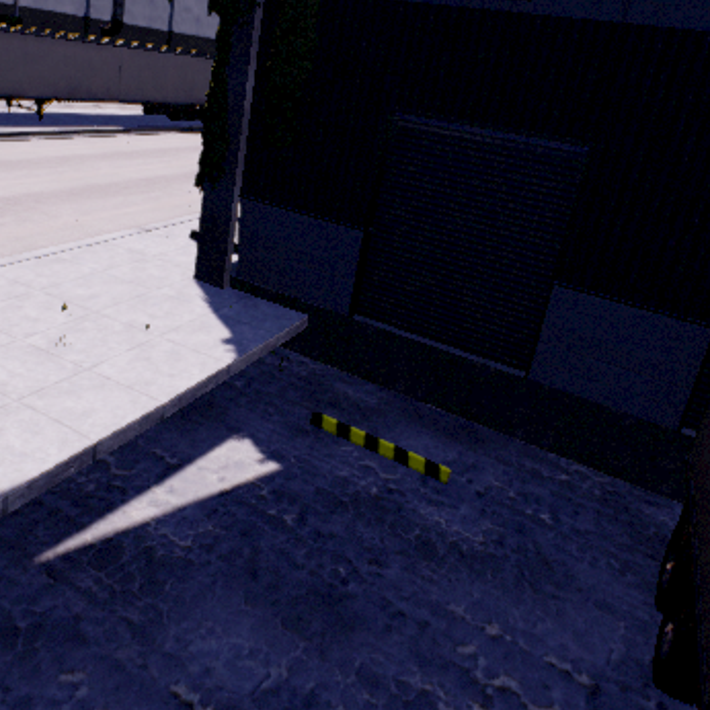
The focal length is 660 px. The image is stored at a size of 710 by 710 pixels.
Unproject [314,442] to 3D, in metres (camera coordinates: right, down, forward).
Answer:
(-0.62, 1.20, 9.68)

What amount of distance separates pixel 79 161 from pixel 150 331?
14956mm

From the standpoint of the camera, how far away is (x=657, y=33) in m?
8.03

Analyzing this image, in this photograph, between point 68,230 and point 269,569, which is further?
point 68,230

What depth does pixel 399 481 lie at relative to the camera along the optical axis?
9.23 metres

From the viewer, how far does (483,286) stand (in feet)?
33.5

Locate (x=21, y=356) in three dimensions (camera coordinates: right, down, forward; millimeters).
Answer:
(-4404, -6, 8352)

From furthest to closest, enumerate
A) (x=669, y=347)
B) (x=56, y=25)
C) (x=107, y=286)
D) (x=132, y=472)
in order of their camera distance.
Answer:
(x=56, y=25) > (x=107, y=286) > (x=669, y=347) > (x=132, y=472)

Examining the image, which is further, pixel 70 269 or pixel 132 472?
pixel 70 269

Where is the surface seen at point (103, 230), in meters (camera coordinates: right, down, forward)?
(-5.94, -2.95, 14.76)

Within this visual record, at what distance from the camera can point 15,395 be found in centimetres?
752

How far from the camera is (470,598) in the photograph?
24.3 ft

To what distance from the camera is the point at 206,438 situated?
29.8 ft

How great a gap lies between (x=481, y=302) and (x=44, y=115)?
26373 millimetres

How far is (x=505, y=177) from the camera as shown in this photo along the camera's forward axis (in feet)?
31.3

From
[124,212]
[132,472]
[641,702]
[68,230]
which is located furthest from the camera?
[124,212]

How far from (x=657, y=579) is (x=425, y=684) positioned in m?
3.77

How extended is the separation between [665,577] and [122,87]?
3063 centimetres

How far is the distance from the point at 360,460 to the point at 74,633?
4.58m

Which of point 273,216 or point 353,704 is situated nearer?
point 353,704

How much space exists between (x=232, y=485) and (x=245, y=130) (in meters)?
6.05

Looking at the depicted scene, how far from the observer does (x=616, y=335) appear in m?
9.42

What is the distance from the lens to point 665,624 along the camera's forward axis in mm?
7098
